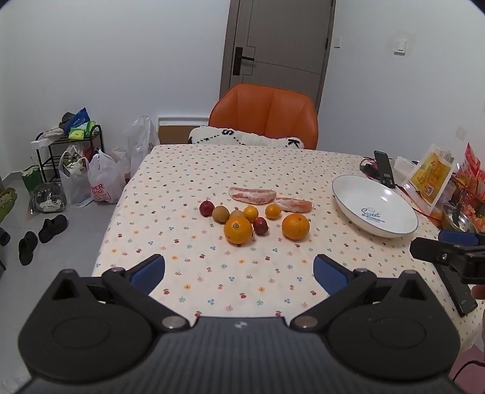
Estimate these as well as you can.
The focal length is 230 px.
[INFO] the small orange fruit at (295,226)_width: 4.2 centimetres.
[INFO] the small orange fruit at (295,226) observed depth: 32.1 centimetres.
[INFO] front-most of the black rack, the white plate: The white plate.
